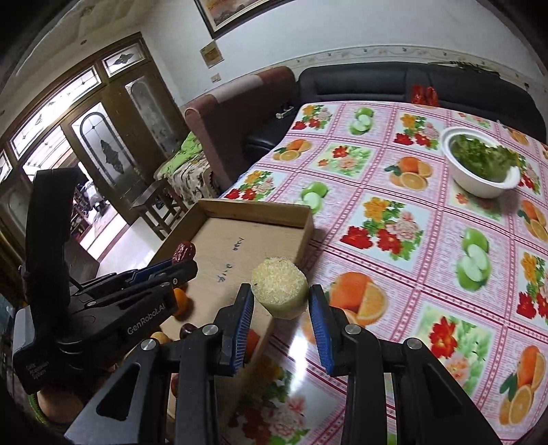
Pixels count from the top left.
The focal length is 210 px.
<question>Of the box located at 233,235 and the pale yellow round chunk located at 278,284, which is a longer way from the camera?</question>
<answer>That would be the box.</answer>
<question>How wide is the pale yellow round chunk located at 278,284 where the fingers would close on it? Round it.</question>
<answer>About 4 cm across.</answer>
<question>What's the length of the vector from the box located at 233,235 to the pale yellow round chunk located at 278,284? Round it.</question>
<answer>Estimated: 21 cm.</answer>
